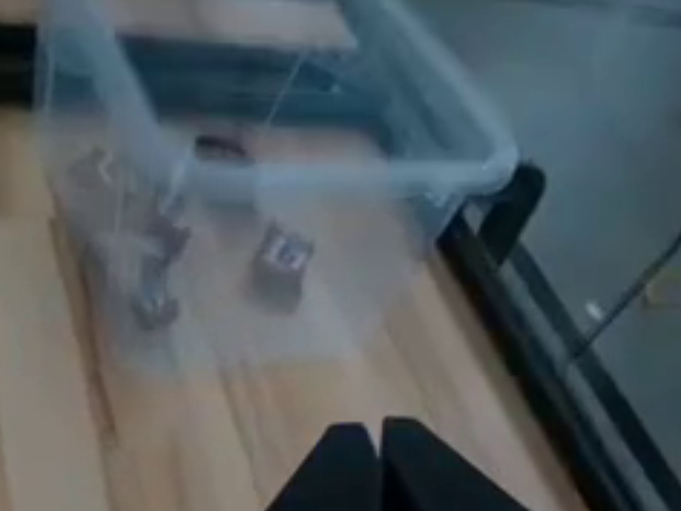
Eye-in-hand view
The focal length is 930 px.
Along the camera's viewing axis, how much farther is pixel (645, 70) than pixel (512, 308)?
Around 104.6 inches

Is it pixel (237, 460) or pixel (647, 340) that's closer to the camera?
Pixel (237, 460)

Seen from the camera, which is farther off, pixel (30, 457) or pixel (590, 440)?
Pixel (590, 440)

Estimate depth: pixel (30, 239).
Around 19.7 inches

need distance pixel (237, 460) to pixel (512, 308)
Around 8.4 inches

